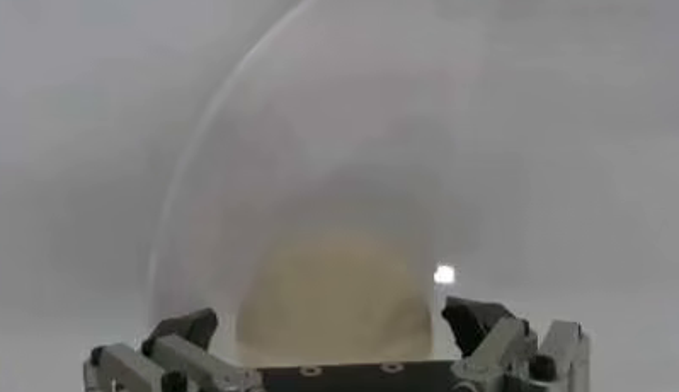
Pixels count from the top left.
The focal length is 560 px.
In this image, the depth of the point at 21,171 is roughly 0.222 metres.
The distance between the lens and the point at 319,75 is 0.219 metres.
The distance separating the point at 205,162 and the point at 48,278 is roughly 0.085 metres.
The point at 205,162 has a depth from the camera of 0.214 metres.
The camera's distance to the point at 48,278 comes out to 0.227 metres.
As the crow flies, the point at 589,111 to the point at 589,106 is 0.002 metres.
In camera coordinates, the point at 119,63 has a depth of 0.223 metres.
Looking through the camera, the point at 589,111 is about 0.240 metres away.
